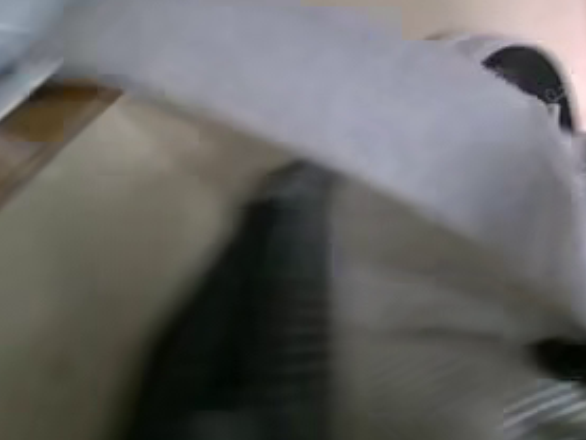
What's the range from the camera to point (142,170)? Tell me briefly.
The camera is separated from point (142,170) by 0.108 m.

What distance separates point (356,157) from the camera? Tell me briefly.
The camera's distance to point (356,157) comes out to 0.102 m.

Can you tell how far point (68,130) is from the camera? Tell me briefly.
Along the camera's viewing axis, point (68,130) is 0.103 m out.

What's the spatial distance between point (85,155) and point (356,157)? Answer in a sentence.
A straight line from point (85,155) to point (356,157) would be 0.033 m long.

Find the distance between point (235,297) and the camera. Tell me briefly.
The camera is separated from point (235,297) by 0.079 m.

What's the distance to point (85,155) from the camera position? Tell me briefly.
The camera sees point (85,155) at a depth of 0.103 m.

